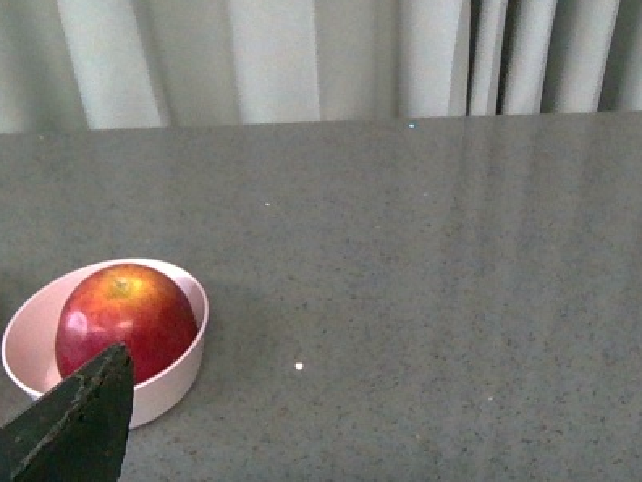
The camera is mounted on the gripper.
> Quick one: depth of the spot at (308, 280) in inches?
About 19.2 in.
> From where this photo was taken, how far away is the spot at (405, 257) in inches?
About 20.0 in.
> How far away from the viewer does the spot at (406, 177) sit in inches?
About 24.3 in.
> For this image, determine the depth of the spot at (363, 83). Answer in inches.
About 27.6 in.
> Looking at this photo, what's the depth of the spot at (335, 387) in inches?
About 15.8 in.
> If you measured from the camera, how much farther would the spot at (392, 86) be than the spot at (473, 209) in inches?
About 5.8 in.
